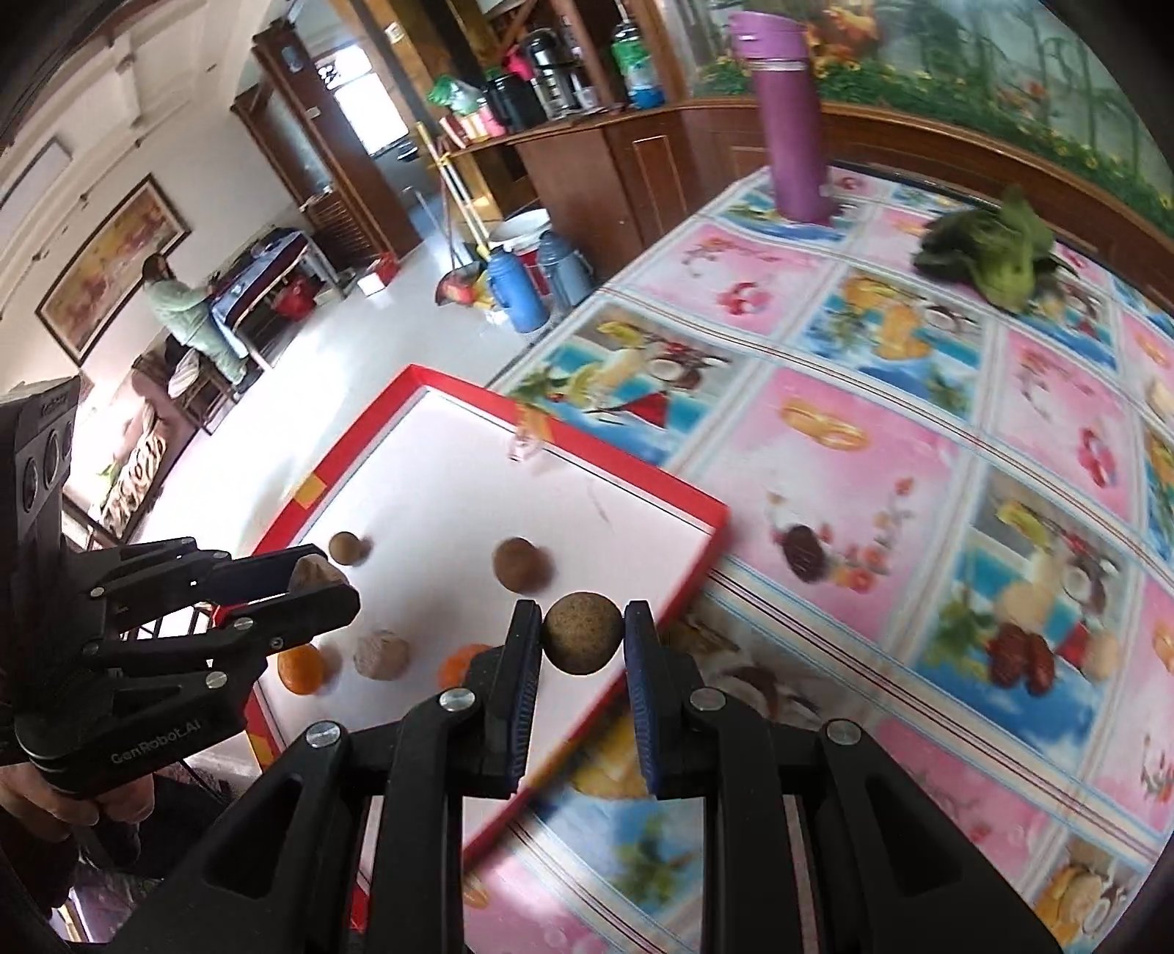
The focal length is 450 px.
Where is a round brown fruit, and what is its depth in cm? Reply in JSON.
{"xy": [582, 632], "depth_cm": 10.9}
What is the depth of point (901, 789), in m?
0.044
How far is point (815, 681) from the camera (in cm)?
16.2
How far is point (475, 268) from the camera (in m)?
2.051
